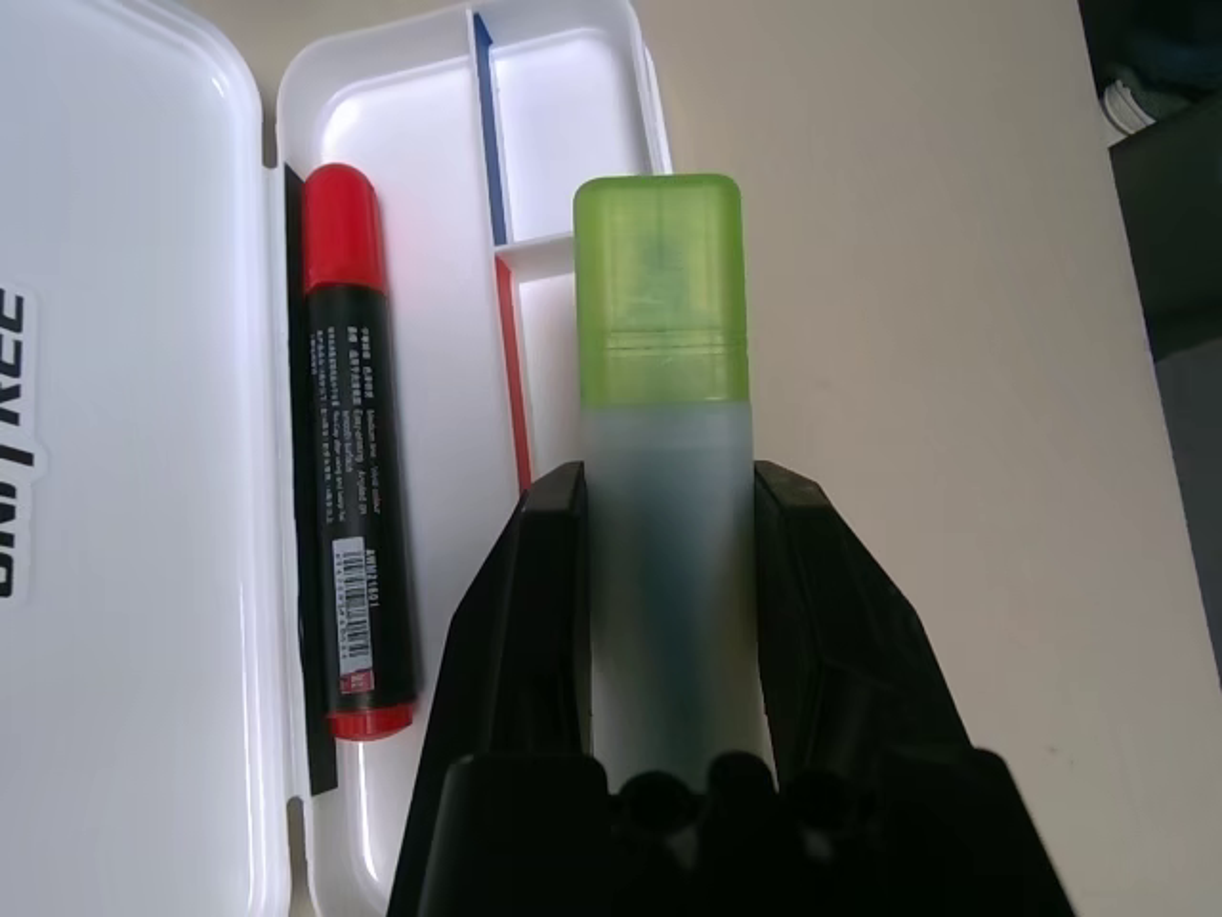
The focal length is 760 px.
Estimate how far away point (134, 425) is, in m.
0.14
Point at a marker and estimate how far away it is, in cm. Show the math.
Location: (358, 486)
Endpoints: (335, 164), (373, 738)
Size in the image = sqrt((373 - 335)**2 + (738 - 164)**2) = 575 px
True size ~ 12.4 cm
Distance = focal length * true size / size in the image = 760 * 12.4 / 575 = 16.4 cm
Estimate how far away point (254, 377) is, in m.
0.16
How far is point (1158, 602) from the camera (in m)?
0.14
